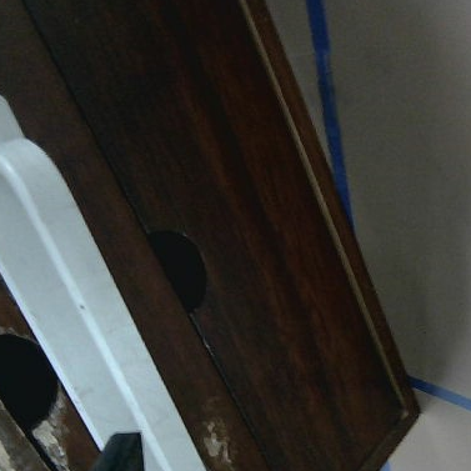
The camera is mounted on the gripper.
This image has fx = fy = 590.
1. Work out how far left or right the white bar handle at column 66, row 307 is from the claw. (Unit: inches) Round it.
Left 3 in.
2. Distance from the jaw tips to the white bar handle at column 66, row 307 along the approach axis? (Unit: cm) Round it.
~4 cm.
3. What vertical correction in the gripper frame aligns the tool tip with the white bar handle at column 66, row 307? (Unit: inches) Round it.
Up 1 in.
